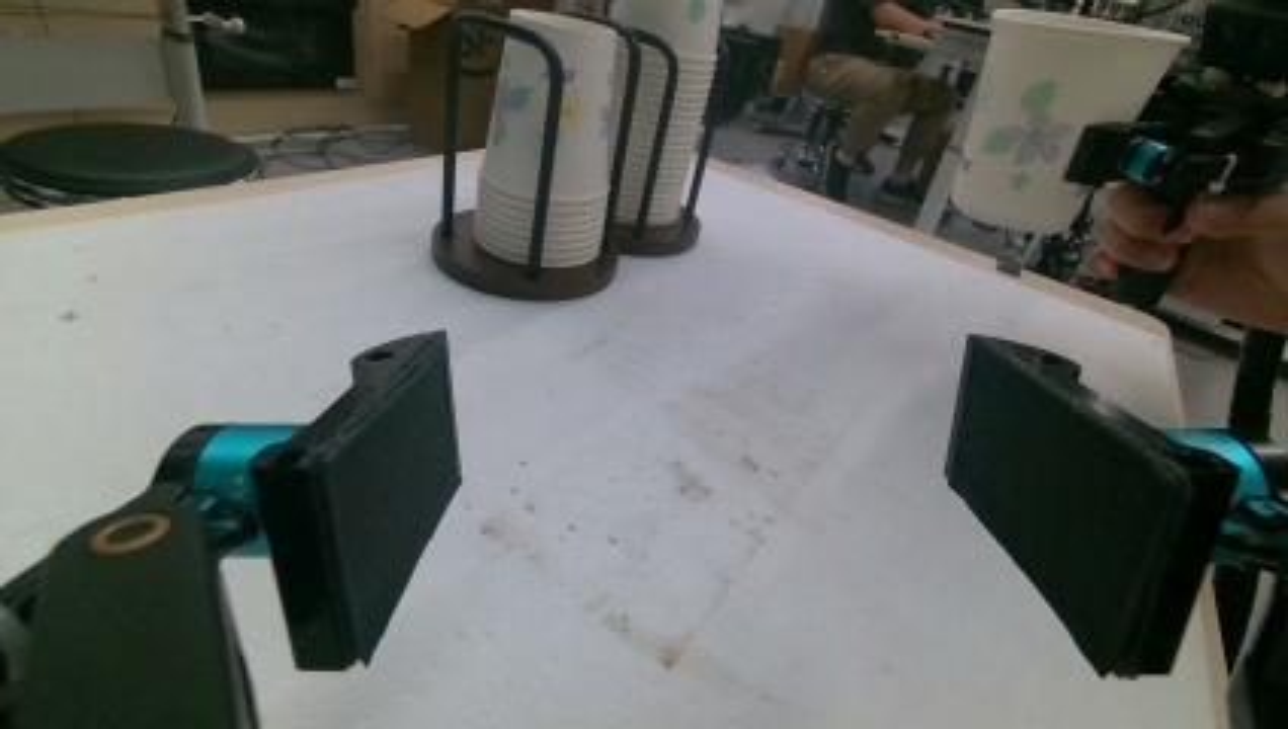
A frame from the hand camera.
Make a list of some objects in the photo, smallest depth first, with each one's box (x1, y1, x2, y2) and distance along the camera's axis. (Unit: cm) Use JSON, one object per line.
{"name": "black wire cup holder", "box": [431, 12, 617, 301], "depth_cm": 36.3}
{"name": "black wire cup holder", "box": [611, 30, 729, 258], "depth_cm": 42.4}
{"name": "black round stool", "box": [0, 122, 258, 207], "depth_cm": 87.6}
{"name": "brown cardboard box", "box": [386, 0, 556, 152], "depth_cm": 256.1}
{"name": "black round stool", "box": [772, 91, 848, 191], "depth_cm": 326.0}
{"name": "brown cardboard box", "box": [772, 24, 814, 97], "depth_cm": 371.7}

